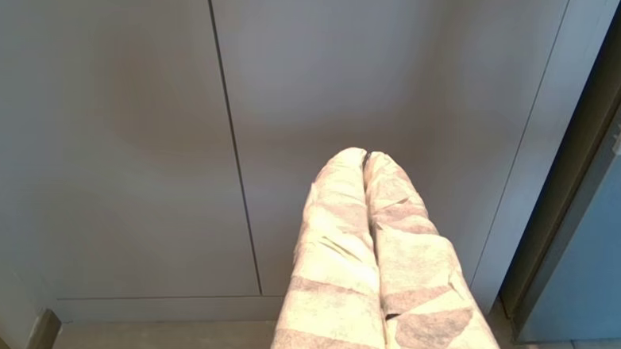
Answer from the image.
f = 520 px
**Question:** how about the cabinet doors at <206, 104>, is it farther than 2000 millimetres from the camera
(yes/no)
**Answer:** no

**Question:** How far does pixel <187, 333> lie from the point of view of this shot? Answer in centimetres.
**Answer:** Depth: 122.1 centimetres.

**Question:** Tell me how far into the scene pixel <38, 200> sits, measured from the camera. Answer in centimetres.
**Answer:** 92.6 centimetres or so.

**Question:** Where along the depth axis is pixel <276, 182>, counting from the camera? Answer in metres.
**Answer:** It's roughly 0.909 metres from the lens.

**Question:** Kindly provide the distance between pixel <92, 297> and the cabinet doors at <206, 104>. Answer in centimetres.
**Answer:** Estimated: 62.6 centimetres.

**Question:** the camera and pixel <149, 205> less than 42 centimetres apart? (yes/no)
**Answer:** no

